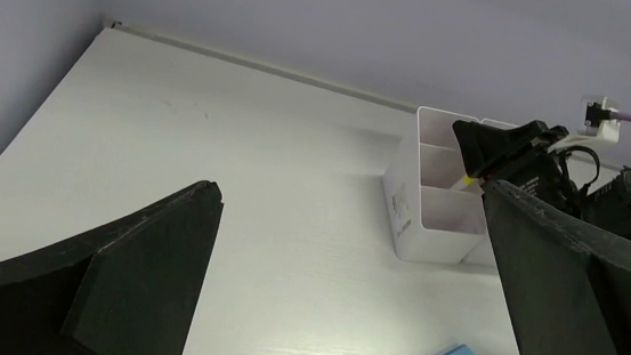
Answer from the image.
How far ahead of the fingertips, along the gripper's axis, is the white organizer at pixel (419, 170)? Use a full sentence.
Counting only the direction the gripper points, the white organizer at pixel (419, 170) is ahead of the jaw tips by 23.0 cm.
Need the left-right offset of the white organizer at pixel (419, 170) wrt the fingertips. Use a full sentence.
With respect to the gripper tips, the lateral displacement of the white organizer at pixel (419, 170) is 6.8 cm right.
